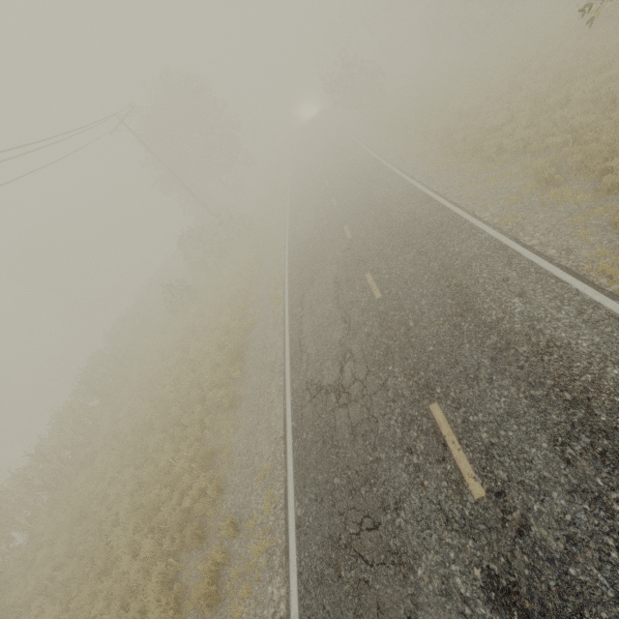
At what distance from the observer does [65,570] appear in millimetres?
9562

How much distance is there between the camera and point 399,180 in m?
15.2

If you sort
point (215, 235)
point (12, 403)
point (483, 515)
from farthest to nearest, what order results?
point (12, 403), point (215, 235), point (483, 515)

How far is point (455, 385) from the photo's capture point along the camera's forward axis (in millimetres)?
6180

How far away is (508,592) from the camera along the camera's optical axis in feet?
12.8

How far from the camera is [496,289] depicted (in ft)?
23.8

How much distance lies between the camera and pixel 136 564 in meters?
8.05

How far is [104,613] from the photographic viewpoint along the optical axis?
7777 mm

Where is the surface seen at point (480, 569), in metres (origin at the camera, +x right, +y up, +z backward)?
(2.31, -3.51, -4.18)

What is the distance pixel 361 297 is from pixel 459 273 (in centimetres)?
303

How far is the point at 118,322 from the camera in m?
26.9

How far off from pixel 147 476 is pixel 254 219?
23.0 meters

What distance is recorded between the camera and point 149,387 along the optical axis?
1622cm

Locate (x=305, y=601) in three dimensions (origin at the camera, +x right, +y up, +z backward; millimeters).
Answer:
(-74, -4935, -5238)

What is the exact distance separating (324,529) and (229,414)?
5.53 meters

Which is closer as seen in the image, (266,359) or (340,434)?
(340,434)

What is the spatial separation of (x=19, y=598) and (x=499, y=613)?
1448cm

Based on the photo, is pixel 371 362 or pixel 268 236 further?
pixel 268 236

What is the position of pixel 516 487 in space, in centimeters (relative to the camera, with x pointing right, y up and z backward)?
(304, -262, -454)

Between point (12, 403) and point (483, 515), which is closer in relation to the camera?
point (483, 515)

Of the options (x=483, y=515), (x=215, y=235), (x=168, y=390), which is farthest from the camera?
(x=215, y=235)
